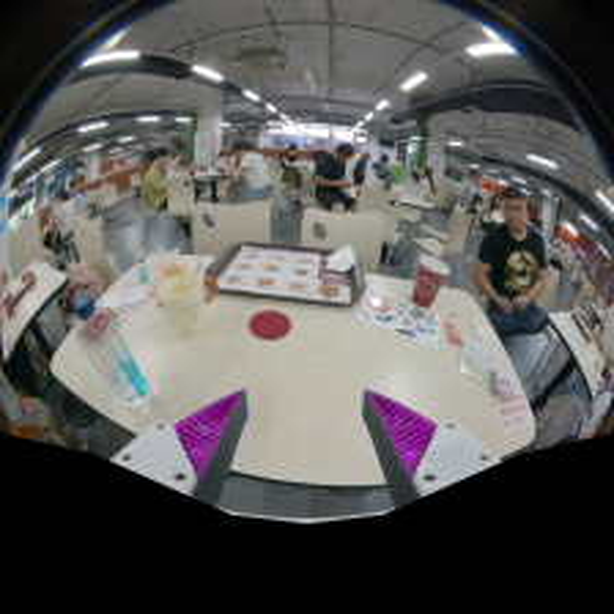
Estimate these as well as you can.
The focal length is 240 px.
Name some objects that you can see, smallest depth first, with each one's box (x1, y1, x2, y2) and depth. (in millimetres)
yellow cup: [159, 274, 217, 332], 392 mm
red round coaster: [249, 312, 291, 340], 502 mm
red paper cup: [411, 255, 450, 310], 542 mm
sticker sheet: [356, 293, 441, 348], 566 mm
brown serving tray: [206, 241, 367, 307], 641 mm
sticker sheet: [217, 247, 351, 304], 667 mm
white crumpled napkin: [326, 247, 356, 271], 716 mm
beige chair: [192, 200, 271, 255], 910 mm
beige chair: [302, 208, 384, 274], 911 mm
beige chair: [359, 186, 400, 255], 1680 mm
beige chair: [411, 211, 471, 277], 1785 mm
beige chair: [167, 178, 195, 217], 1909 mm
beige chair: [433, 178, 458, 211], 5176 mm

